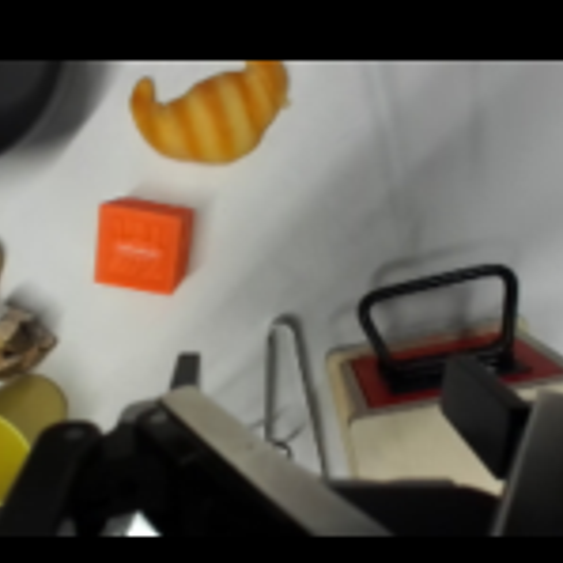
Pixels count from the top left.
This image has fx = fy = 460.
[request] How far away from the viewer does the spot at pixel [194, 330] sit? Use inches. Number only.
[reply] 14.5
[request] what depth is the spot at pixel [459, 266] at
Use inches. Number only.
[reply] 14.3
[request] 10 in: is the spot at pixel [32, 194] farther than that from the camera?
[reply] yes
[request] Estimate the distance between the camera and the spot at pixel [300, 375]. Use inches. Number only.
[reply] 14.7
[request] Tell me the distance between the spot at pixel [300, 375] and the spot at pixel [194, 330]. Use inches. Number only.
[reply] 3.7
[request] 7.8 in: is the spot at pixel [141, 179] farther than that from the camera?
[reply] yes
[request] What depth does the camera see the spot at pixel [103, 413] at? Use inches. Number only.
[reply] 15.0
